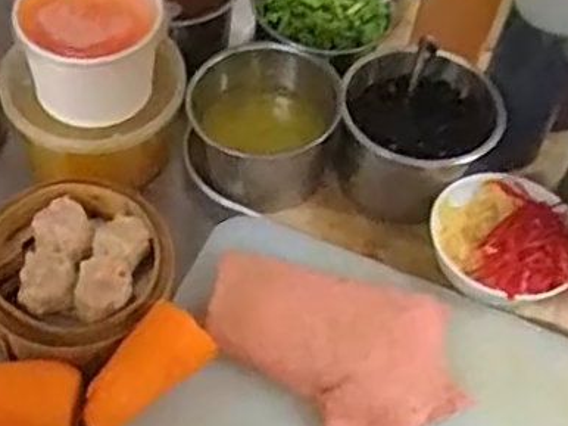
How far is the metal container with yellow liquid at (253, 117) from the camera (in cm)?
70.6
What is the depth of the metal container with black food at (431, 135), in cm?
68.1
